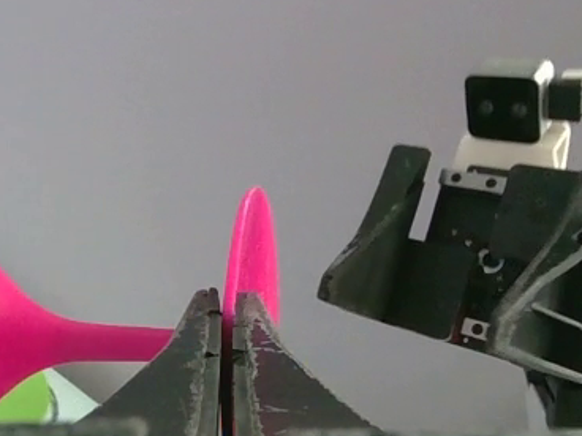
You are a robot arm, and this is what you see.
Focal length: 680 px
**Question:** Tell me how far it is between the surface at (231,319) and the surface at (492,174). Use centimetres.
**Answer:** 28.7 cm.

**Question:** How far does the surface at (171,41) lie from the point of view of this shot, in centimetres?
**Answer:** 76.9 cm.

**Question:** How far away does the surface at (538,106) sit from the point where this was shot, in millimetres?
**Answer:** 373 mm.

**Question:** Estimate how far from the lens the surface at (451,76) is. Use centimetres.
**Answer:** 74.9 cm.

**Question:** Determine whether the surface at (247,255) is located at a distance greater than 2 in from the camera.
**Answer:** Yes.

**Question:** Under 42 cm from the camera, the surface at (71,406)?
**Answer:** No.

